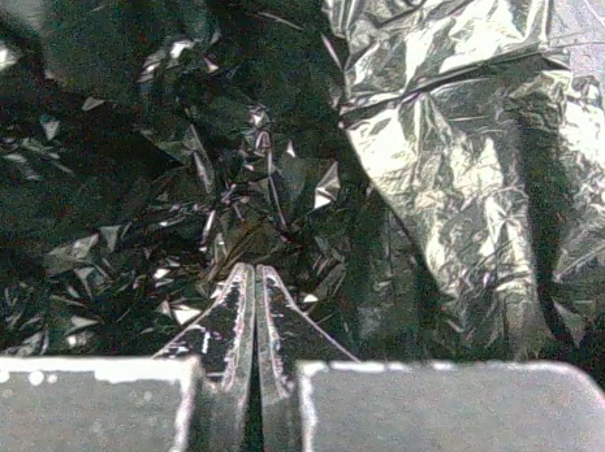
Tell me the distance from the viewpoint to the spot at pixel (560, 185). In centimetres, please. around 13.0 cm
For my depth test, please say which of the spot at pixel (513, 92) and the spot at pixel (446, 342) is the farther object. the spot at pixel (446, 342)
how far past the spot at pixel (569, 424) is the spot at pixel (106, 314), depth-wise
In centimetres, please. around 22.2 cm
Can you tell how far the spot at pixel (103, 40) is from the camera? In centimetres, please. around 15.9 cm
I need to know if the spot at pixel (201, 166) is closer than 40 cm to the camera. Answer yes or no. yes
